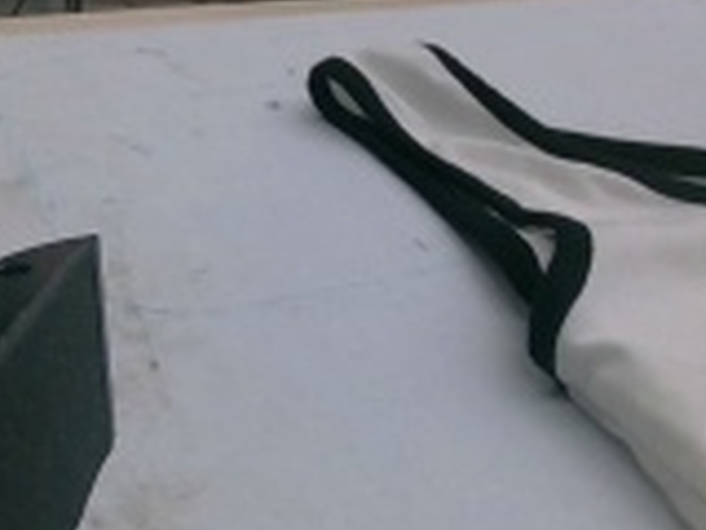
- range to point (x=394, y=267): 253 millimeters
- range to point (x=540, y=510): 183 millimeters
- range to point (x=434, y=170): 296 millimeters
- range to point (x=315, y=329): 225 millimeters
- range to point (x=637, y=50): 428 millimeters
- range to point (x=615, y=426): 204 millimeters
